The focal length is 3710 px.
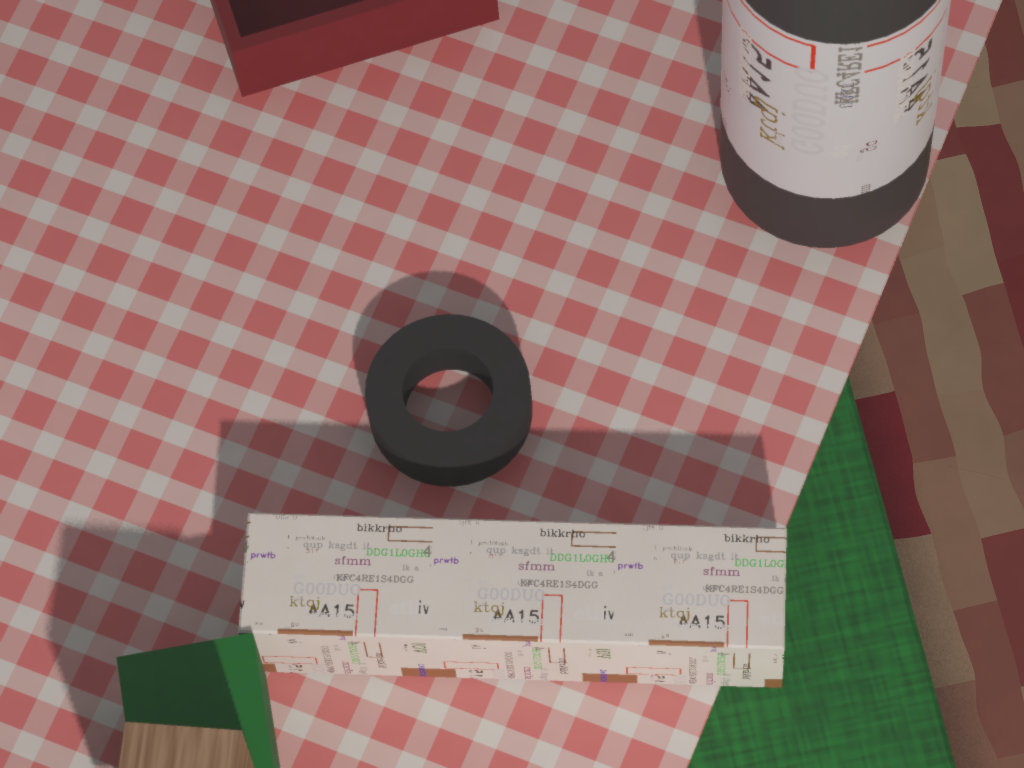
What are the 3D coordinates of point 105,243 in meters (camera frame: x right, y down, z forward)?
(-0.148, -0.051, 1.348)

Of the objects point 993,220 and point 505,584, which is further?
point 993,220

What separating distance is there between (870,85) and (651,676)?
0.21 m

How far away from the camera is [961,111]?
233.2 centimetres

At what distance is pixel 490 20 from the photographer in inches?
54.22

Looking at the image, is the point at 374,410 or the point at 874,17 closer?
the point at 874,17

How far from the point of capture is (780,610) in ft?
4.06

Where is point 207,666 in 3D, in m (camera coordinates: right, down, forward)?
(-0.101, 0.094, 1.234)

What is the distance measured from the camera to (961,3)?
4.505 feet

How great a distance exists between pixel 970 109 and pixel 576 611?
115.2 cm

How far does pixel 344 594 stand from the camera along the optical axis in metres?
1.25

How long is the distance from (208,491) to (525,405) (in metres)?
0.12

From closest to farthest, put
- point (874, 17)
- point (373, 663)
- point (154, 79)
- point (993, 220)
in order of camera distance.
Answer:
point (874, 17)
point (373, 663)
point (154, 79)
point (993, 220)

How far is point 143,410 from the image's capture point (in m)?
1.32

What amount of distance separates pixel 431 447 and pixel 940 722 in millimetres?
199

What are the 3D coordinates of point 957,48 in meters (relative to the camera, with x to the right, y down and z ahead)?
(0.164, -0.123, 1.366)

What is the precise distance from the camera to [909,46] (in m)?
1.21

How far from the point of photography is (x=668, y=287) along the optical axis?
133.1cm

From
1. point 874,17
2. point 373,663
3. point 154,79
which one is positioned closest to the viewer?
point 874,17

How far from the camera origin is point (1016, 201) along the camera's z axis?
2.31 m

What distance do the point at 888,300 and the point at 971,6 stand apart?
91.5 cm

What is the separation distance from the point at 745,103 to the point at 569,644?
0.638 ft
